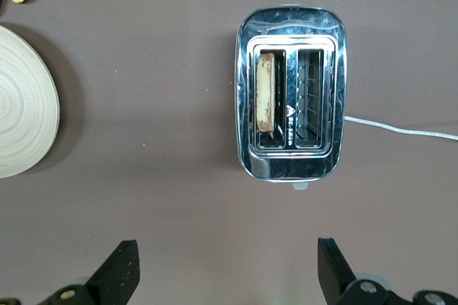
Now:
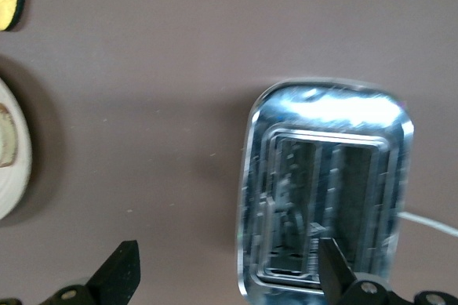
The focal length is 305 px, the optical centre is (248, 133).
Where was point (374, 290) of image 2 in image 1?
on the gripper
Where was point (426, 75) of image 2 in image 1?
[364, 10]
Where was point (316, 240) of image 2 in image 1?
[292, 118]
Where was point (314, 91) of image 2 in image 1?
[279, 12]
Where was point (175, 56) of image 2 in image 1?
[169, 13]
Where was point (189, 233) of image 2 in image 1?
[194, 156]
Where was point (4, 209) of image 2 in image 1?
[40, 153]
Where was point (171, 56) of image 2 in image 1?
[166, 13]
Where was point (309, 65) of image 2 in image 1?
hidden
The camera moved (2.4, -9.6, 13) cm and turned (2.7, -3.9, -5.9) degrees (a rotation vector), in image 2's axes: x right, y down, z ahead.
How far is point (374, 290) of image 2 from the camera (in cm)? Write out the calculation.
In image 1: it moves with the camera, so can't triangulate
Depth ≈ 10.2 cm
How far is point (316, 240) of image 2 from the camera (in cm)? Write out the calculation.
In image 1: (292, 118)
Lens distortion: small
With the camera's turn undone = (292, 118) rotated by (-2.7, 3.9, 5.9) degrees = (314, 138)
Disparity in y = 138 - 240 = -102 px
Pixels from centre = 138 - 133 = 5 px
Depth = (focal length * move down - pixels from centre * move ahead) / disparity = (305 * (-9.6) - 5 * 13) / (-102) = (-2928 - 65) / (-102) = -2993 / (-102) = 29.3 cm
